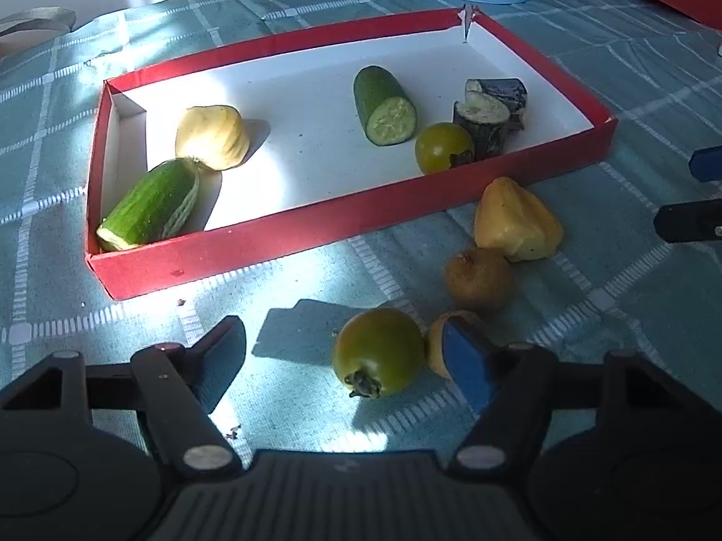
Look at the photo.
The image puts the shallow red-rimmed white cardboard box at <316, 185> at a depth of 0.263 metres.
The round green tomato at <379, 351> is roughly 0.035 metres across.
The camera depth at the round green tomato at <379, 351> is 0.160 metres.
